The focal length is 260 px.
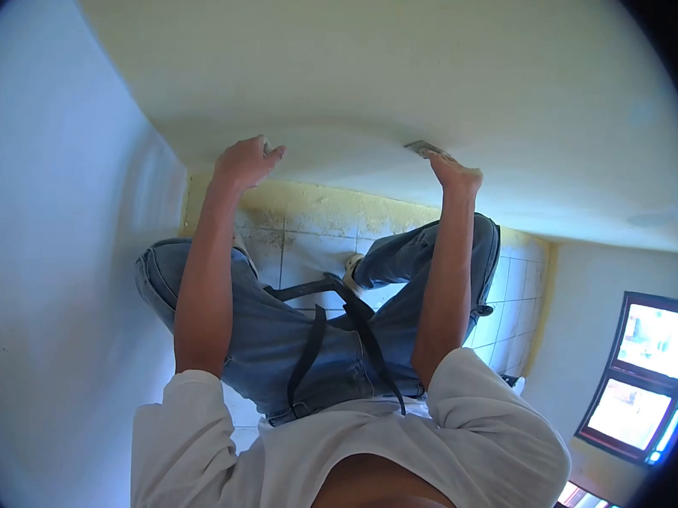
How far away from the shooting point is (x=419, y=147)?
0.50 metres

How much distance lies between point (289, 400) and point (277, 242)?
25.46 inches

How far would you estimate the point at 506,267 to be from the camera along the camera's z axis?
1499 millimetres

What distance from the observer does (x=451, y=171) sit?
38.6cm

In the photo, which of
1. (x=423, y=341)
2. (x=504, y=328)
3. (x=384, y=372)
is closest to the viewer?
(x=423, y=341)

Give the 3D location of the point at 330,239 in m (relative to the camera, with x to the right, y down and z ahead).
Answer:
(-0.033, -0.055, 1.019)

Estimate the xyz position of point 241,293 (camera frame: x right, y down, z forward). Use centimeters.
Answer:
(-15.7, 6.5, 39.9)

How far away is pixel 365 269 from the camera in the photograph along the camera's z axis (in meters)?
0.81

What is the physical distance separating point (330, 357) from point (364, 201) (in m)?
0.76

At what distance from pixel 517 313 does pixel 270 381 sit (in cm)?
196.1

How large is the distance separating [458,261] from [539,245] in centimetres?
189.3

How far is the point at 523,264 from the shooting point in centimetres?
159.7

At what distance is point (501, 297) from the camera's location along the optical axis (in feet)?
4.95

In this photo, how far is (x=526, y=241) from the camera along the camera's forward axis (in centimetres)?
154.8

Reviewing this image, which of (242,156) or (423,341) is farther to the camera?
(423,341)

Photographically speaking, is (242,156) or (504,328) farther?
(504,328)

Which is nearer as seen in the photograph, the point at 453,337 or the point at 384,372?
the point at 453,337

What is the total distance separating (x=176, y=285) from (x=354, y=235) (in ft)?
2.62

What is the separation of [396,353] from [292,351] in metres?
0.19

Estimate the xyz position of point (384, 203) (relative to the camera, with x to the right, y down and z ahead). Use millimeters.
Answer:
(196, -217, 1087)

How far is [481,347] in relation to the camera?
150.7 cm

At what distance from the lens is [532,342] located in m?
1.71

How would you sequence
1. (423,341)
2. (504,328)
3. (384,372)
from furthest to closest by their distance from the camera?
(504,328), (384,372), (423,341)
